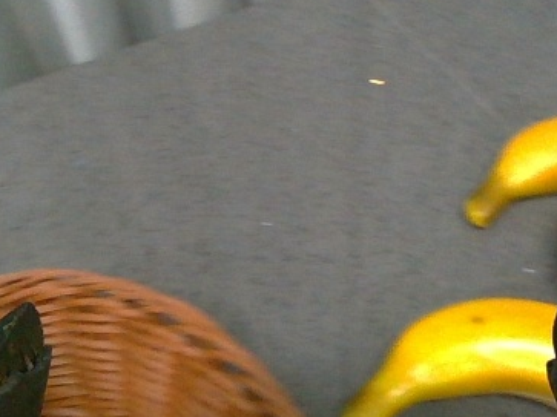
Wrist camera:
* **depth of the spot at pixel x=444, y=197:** 34.9 centimeters
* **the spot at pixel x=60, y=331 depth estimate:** 24.5 centimeters
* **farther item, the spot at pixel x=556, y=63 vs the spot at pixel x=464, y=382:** the spot at pixel x=556, y=63
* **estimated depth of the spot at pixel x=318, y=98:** 40.9 centimeters
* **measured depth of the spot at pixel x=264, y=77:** 42.7 centimeters
